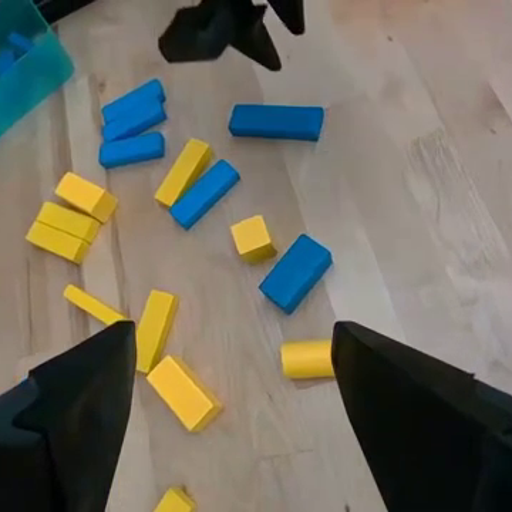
<question>Horizontally in the image, which side of the gripper is the blue block at <303, 263> on?</question>
<answer>right</answer>
<question>left or right: which way should the short yellow block at <83, 194> move to be centred horizontally in the shot?</question>
<answer>right</answer>
<question>fingertips short of the blue block at <303, 263> after moving the gripper 6 in forward? (yes/no)</question>
<answer>Yes</answer>
